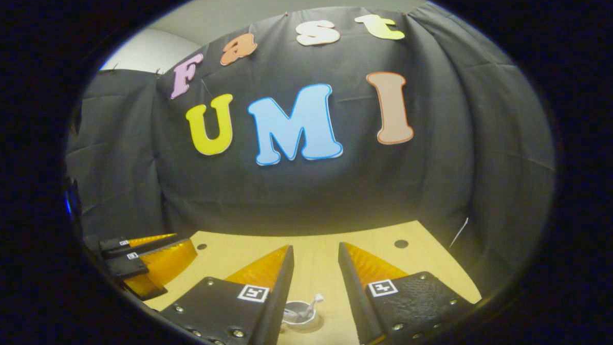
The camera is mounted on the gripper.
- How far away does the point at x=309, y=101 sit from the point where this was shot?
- ~20.4 in
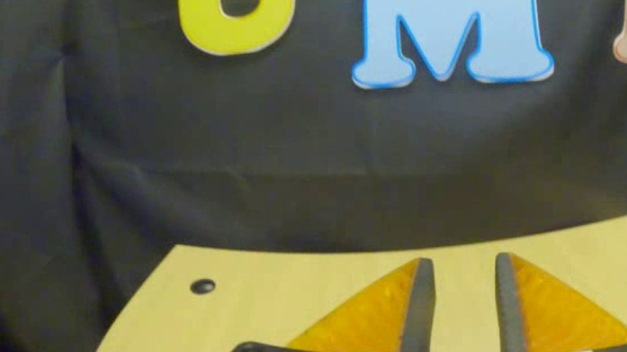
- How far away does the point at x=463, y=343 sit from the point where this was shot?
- ~17.7 in
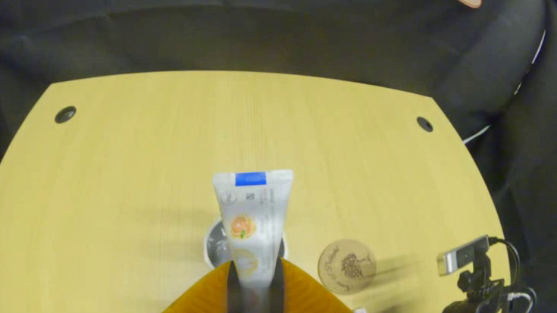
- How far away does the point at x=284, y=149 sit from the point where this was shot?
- ~17.1 in
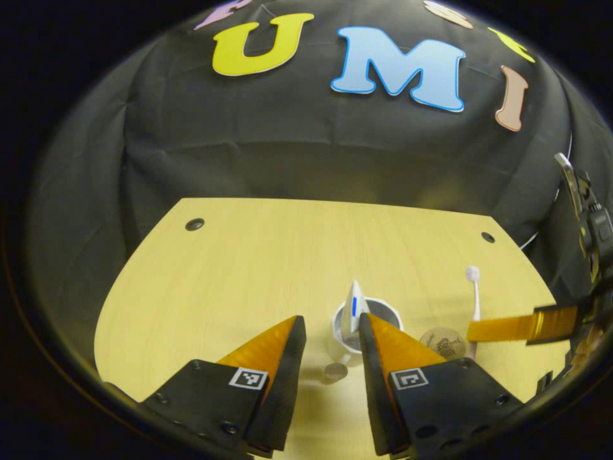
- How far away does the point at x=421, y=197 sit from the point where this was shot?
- ~23.4 in
